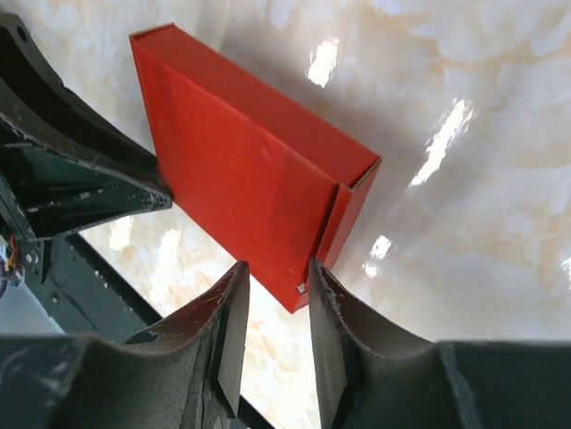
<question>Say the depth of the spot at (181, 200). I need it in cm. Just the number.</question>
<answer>23.0</answer>
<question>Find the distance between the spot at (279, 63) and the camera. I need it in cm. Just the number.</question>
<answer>19.2</answer>
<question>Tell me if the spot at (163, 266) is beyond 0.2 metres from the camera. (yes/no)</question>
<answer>Yes</answer>
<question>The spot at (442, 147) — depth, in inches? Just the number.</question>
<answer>6.2</answer>
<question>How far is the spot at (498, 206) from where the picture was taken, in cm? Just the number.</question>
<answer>14.9</answer>
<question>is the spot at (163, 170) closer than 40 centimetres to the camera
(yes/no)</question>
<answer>Yes</answer>
